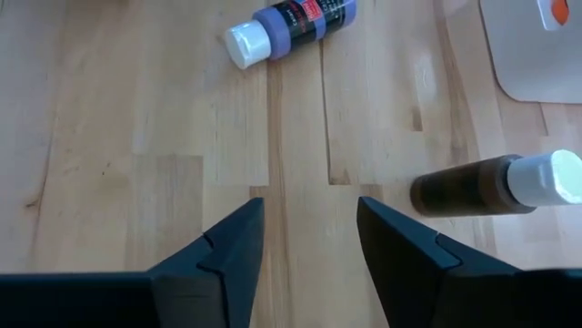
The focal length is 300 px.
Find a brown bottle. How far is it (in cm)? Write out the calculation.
Pixel: (466, 190)
Opposite edges: (470, 164), (473, 215)
Size in the image = √((473 - 470)² + (215 - 164)²) = 51 px
Physical size ≈ 3.2 cm
Distance from the camera = focal length × physical size / size in the image = 300 × 3.2 / 51 = 18.8 cm
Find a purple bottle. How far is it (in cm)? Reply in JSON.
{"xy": [296, 22], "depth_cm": 19.8}
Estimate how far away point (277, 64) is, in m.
0.224
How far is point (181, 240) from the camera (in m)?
0.181
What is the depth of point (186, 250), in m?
0.067
